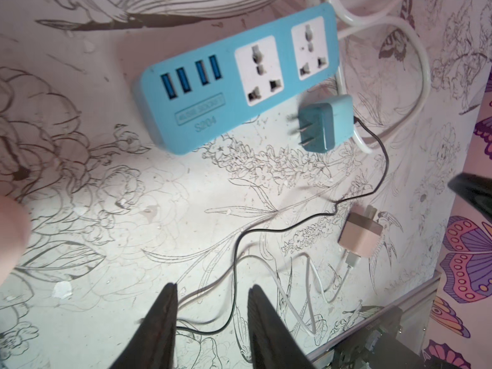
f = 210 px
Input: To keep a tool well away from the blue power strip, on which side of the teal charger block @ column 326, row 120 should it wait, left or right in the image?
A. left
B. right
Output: B
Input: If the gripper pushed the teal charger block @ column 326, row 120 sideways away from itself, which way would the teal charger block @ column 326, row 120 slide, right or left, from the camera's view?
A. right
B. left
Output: A
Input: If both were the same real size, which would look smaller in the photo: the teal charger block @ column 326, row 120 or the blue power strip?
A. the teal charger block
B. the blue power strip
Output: A
